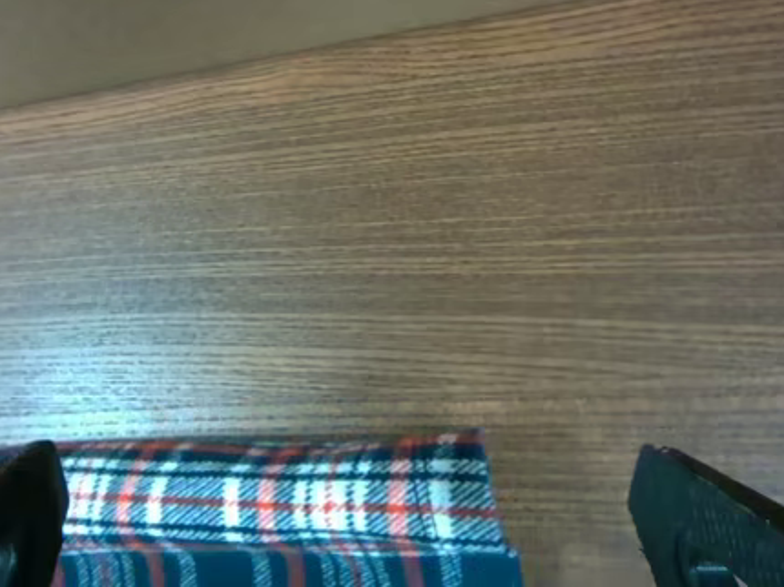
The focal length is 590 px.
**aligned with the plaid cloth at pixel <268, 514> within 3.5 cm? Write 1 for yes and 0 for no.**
0

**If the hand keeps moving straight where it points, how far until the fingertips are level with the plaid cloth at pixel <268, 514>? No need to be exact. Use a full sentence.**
In the pointing direction, the distance still to close between the jaws and the plaid cloth at pixel <268, 514> is 0.05 m.

